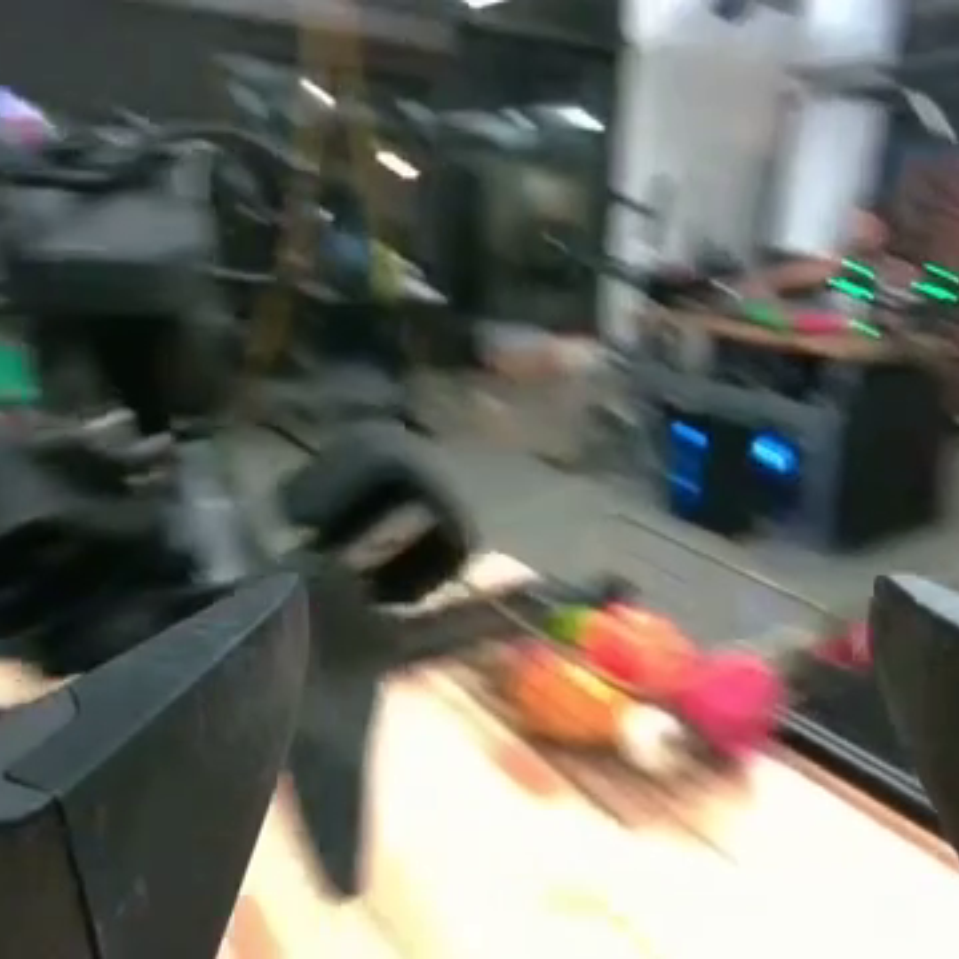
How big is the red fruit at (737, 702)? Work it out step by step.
Physical size ~ 7.4 cm
Edge pixels: (696, 664), (770, 733)
Size in pixels = sqrt((770 - 696)**2 + (733 - 664)**2) = 101 px
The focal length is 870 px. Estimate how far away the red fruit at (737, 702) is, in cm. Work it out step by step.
Distance from the camera = focal length * physical size / size in pixels = 870 * 7.4 / 101 = 63.7 cm
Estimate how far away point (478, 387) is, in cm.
540.7
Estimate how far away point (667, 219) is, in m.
4.94
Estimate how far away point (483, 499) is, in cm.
378.7
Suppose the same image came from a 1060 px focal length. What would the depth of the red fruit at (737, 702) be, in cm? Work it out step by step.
Distance from the camera = focal length * physical size / size in pixels = 1060 * 7.4 / 101 = 77.7 cm
